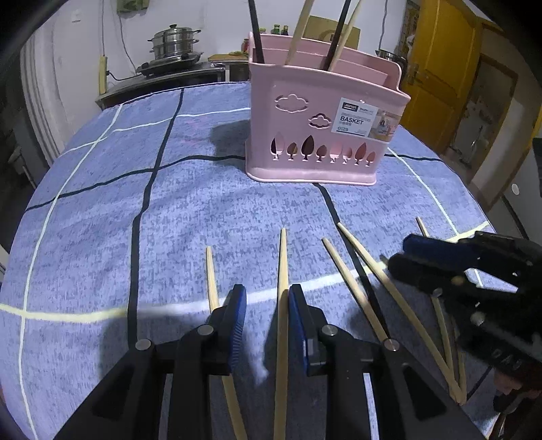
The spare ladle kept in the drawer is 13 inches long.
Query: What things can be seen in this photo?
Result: Pink basket, wooden sticks, blue checked cloth, metal pot, black gripper
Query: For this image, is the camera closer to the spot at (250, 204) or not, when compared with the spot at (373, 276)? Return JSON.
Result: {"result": false}
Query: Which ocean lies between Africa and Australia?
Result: The Indian Ocean lies between Africa and Australia.
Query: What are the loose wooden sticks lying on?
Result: A blue checked cloth
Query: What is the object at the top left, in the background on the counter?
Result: A metal pot
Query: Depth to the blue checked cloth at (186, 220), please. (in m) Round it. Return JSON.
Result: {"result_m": 0.15}
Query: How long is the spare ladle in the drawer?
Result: 13 inches
